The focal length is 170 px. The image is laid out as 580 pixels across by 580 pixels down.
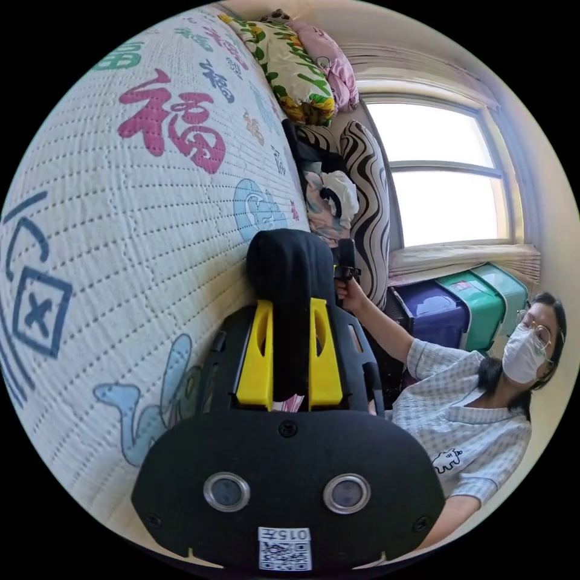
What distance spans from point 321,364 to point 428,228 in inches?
73.34

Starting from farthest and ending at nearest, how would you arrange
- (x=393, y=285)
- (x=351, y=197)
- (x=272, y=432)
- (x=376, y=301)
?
(x=393, y=285) → (x=376, y=301) → (x=351, y=197) → (x=272, y=432)

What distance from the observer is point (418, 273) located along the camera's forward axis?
1.082 m

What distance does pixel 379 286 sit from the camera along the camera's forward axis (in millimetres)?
756

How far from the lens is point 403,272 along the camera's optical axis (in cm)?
113.3

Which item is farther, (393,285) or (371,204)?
(393,285)

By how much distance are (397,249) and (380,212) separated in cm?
73.6

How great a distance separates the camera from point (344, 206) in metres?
0.586

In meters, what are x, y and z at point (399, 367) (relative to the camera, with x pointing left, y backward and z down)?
(-0.632, -0.850, 0.423)

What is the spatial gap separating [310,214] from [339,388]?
0.617 meters

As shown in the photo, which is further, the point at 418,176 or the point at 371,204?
the point at 418,176

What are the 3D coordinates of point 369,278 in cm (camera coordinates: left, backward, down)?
(-33.5, -70.8, -7.8)

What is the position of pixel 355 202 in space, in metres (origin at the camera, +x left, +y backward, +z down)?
(-0.258, -0.620, -0.393)

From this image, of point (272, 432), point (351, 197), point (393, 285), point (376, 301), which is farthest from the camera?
point (393, 285)

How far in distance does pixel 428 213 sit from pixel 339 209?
1.335m

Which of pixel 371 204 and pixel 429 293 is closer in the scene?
pixel 371 204

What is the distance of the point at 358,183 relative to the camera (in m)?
0.694

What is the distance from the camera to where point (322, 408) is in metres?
0.061

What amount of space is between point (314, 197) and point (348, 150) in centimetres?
51.6

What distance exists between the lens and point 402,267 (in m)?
1.134

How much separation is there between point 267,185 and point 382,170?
914 mm

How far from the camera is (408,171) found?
3.619 ft

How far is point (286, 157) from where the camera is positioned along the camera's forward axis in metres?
0.420
